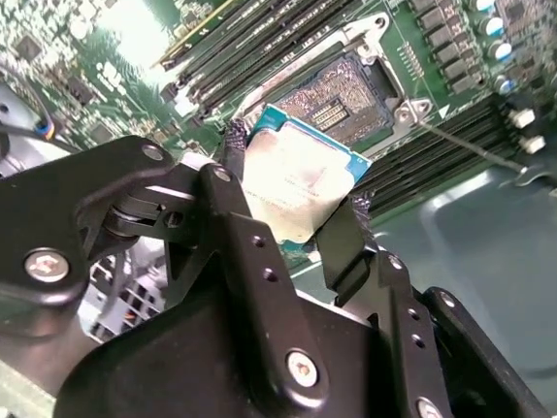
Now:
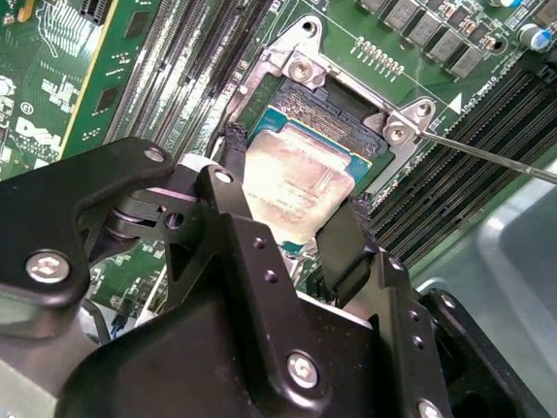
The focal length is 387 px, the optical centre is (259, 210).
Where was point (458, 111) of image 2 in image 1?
[443, 116]
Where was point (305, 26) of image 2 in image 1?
[377, 20]
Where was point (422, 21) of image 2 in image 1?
[449, 47]
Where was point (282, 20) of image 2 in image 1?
[365, 10]
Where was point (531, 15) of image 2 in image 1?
[505, 70]
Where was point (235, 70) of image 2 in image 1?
[319, 30]
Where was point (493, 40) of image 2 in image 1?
[480, 77]
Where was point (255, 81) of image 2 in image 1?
[329, 44]
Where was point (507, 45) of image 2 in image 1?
[486, 83]
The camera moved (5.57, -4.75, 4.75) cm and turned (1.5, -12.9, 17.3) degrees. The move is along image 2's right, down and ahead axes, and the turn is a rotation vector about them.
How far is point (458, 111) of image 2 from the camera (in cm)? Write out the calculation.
Same point in image 1: (443, 116)
Lens distortion: small
Without the rotation = (443, 116) rotated by (-1.5, 12.9, -17.3) degrees = (519, 43)
Shift in y = 43 - 111 = -68 px
Pixels from centre = 43 - 210 = -167 px
Depth = (focal length · move down - pixels from centre · move ahead) / shift = (387 · (-4.75) - (-167) · 4.75) / (-68) = (-1838.25 - (-793.25)) / (-68) = -1045 / (-68) = 15.4 cm
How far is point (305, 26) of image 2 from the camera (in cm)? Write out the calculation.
Same point in image 1: (377, 20)
Lens distortion: small
Without the rotation = (377, 20) rotated by (-1.5, 12.9, -17.3) degrees = (409, -24)
Shift in x = 409 - 305 = 104 px
Pixels from centre = 409 - 259 = 150 px
Depth = (focal length · move right - pixels from centre · move ahead) / shift = (387 · 5.57 - 150 · 4.75) / 104 = (2155.59 - 712.5) / 104 = 1443.09 / 104 = 13.9 cm
